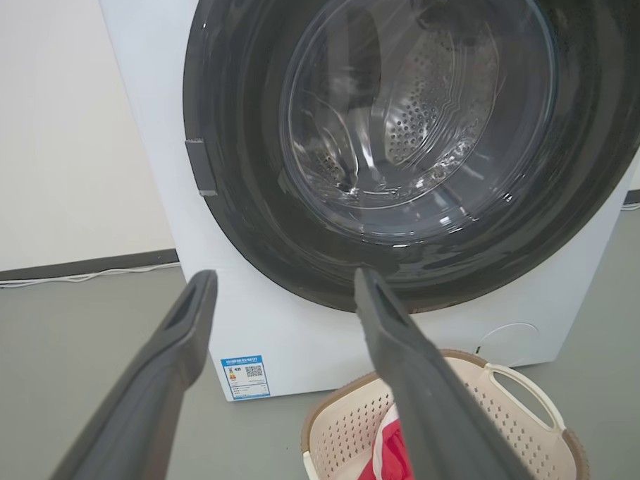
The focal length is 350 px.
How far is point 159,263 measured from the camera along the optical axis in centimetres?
101.9

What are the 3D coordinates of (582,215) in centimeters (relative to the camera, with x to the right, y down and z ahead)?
(30.3, -2.9, 41.8)

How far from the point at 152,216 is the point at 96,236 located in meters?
0.189

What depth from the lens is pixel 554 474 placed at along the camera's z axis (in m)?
0.397

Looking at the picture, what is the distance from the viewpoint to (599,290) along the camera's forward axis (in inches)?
30.99

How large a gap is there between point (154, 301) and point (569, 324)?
895 millimetres

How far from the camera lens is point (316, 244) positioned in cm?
42.6

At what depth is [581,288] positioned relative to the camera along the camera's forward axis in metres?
0.540

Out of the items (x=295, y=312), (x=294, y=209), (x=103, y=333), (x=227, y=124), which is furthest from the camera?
(x=103, y=333)

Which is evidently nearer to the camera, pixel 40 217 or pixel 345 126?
pixel 345 126

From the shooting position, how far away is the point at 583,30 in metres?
0.323

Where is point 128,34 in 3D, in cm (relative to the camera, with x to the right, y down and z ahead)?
(-17.9, -19.3, 29.9)

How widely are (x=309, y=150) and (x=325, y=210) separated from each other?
75mm

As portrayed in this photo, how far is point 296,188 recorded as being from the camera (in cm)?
40.6

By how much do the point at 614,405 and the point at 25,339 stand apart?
1221 mm

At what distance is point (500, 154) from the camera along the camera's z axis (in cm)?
42.3

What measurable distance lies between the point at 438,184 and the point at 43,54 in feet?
2.821

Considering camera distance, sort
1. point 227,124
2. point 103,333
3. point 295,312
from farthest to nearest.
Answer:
point 103,333 > point 295,312 > point 227,124

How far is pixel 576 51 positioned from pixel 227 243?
41.6 centimetres

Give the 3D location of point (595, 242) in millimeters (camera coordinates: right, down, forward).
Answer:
(377, 3, 494)

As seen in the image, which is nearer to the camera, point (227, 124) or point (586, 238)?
point (227, 124)

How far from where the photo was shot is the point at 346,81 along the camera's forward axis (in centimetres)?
38.2
